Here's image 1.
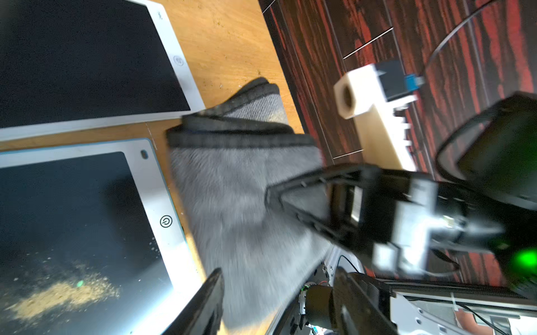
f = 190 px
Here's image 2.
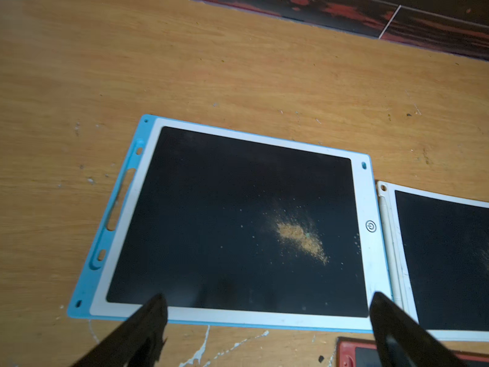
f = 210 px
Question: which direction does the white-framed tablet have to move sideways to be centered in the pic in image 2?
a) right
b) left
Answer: b

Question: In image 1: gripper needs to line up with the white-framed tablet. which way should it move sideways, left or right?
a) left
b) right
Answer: a

